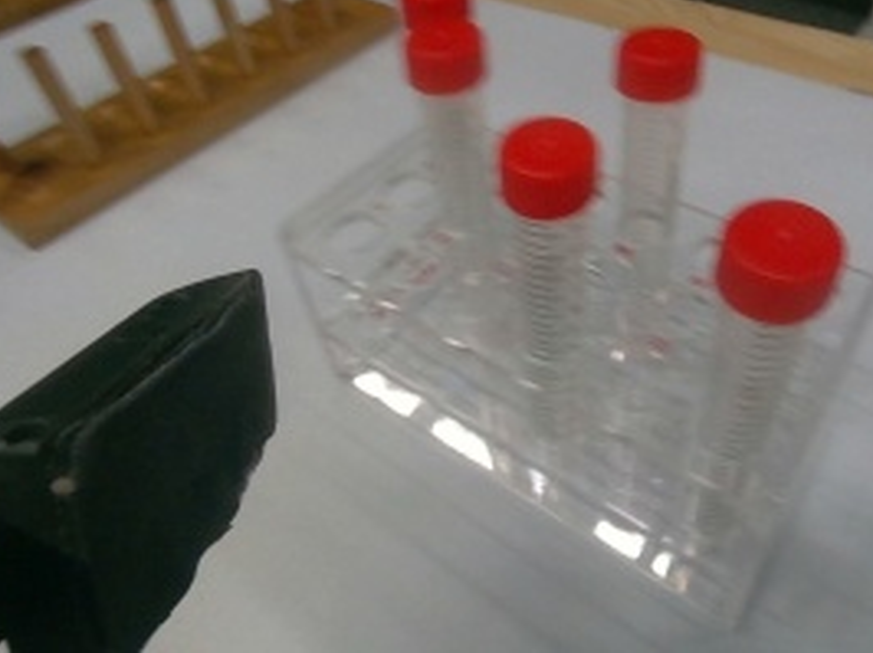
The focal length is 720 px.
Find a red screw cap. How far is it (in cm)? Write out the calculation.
Position in the image: (782, 244)
Edges: (758, 320), (797, 205)
Apparent size = sqrt((797 - 758)**2 + (320 - 205)**2) = 121 px
Real size ~ 2.2 cm
Depth = focal length * real size / apparent size = 720 * 2.2 / 121 = 13.1 cm
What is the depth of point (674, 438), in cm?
15.9
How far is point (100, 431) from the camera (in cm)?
5.8
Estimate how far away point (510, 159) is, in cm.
13.8
